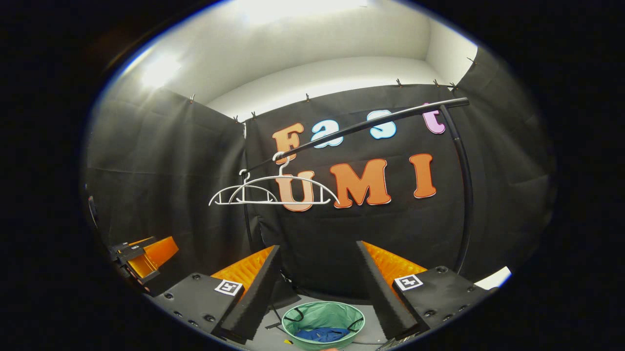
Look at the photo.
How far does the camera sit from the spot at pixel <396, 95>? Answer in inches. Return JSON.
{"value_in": 37.2}
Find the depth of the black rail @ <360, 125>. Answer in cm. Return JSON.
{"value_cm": 34.5}
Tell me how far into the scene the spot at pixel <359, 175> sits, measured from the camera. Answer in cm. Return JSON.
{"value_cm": 102.5}
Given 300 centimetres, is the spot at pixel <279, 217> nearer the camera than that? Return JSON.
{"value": true}
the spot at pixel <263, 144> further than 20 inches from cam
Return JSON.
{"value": true}
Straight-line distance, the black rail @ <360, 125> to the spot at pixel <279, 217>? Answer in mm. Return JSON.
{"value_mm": 1091}
